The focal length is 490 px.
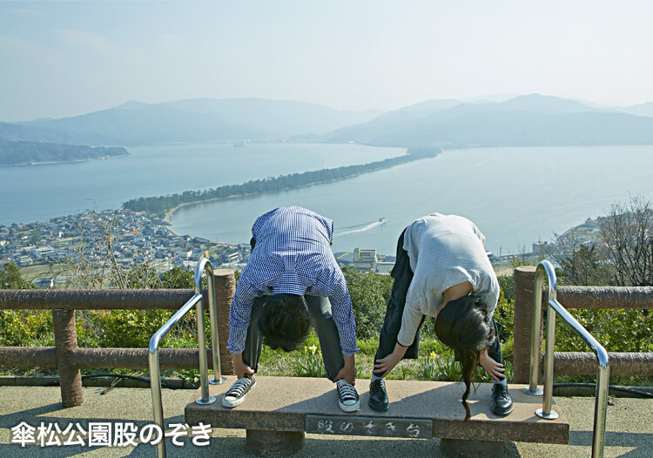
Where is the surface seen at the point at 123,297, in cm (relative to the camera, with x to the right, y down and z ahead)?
(-133, 45, 321)

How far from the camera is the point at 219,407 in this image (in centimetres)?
266

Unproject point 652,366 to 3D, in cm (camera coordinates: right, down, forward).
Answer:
(192, 81, 289)

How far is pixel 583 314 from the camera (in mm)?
4969

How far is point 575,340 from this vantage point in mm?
3951

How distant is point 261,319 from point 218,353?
0.93 m

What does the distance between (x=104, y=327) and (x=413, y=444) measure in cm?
286

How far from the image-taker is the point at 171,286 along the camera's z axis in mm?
9828

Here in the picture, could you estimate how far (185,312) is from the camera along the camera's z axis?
247 cm

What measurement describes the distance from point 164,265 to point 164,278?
4.67 m

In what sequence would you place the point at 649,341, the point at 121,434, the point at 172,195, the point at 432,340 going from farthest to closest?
the point at 172,195, the point at 432,340, the point at 649,341, the point at 121,434

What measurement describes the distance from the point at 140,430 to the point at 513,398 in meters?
2.26

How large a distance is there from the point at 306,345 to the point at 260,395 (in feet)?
5.64

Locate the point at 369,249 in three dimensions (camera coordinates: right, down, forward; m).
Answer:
(2.48, 1.18, 28.31)

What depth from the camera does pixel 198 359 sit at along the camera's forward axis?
3.04 metres

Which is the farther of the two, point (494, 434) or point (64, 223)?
point (64, 223)

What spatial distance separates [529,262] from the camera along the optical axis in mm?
18812

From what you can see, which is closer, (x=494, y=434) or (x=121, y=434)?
(x=494, y=434)

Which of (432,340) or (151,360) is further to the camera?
(432,340)

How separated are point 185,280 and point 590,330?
23.9ft

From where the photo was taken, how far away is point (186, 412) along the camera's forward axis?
2.68 meters

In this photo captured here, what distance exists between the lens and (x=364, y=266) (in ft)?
60.5

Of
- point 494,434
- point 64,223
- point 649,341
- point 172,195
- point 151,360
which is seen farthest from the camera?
point 172,195
